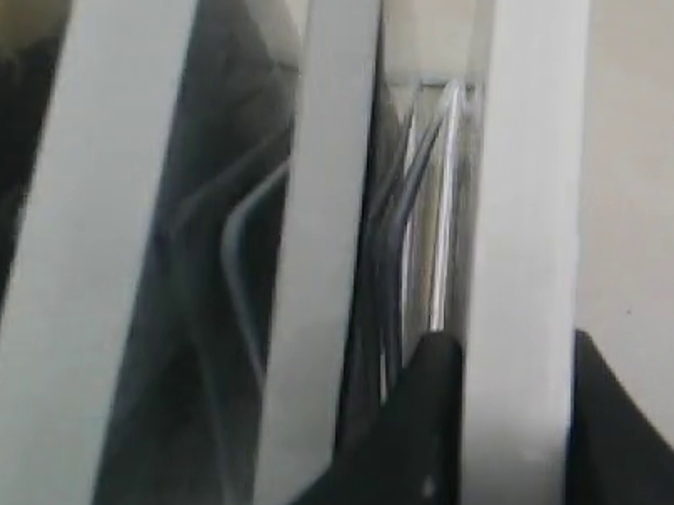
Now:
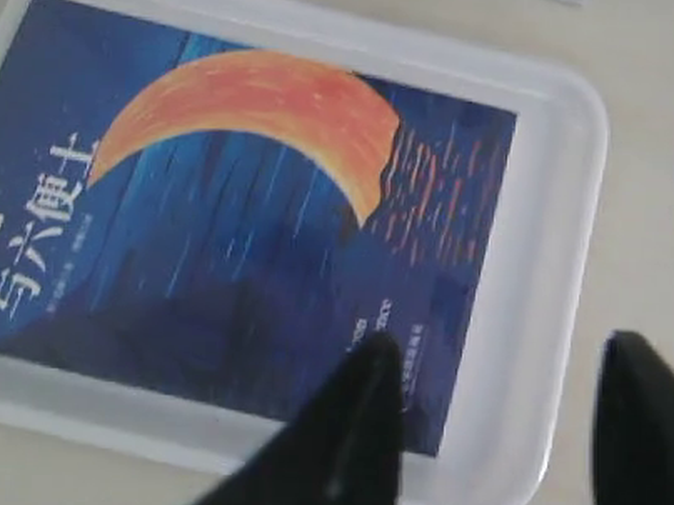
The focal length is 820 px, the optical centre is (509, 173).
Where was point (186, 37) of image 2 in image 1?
out of view
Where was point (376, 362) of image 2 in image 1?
on the gripper
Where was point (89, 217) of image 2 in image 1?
out of view
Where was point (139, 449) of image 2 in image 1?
out of view
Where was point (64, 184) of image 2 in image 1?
out of view
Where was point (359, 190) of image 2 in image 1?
out of view
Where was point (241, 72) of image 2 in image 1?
out of view
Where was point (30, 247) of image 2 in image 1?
out of view
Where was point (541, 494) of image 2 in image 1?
out of view
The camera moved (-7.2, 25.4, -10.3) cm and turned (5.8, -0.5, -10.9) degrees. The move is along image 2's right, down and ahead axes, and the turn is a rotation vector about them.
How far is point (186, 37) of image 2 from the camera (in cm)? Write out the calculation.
Same point in image 1: out of view, so can't triangulate
Depth by eye ~ 35.5 cm
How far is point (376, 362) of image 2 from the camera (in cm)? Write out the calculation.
Same point in image 1: it moves with the camera, so can't triangulate
Depth by eye ~ 10.4 cm
